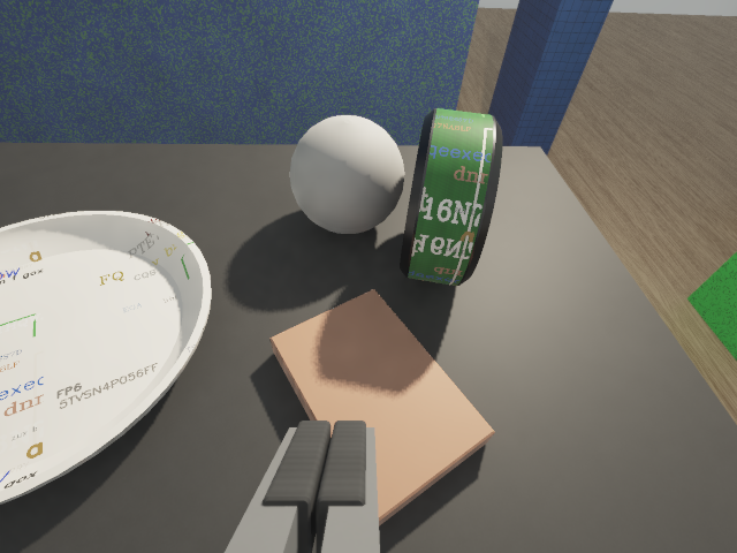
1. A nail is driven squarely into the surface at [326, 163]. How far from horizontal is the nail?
Around 41°.
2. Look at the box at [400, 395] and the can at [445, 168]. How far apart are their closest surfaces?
Around 16mm.
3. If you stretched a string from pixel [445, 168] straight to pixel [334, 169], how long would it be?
Around 61mm.
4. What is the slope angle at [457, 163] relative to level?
Around 32°.
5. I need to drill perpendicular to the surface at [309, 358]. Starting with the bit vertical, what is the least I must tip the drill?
Around 0°.
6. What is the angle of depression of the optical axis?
Around 48°.
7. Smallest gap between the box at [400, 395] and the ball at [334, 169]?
Around 40mm.
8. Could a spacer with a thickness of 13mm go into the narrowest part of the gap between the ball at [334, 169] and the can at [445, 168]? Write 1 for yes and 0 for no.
0
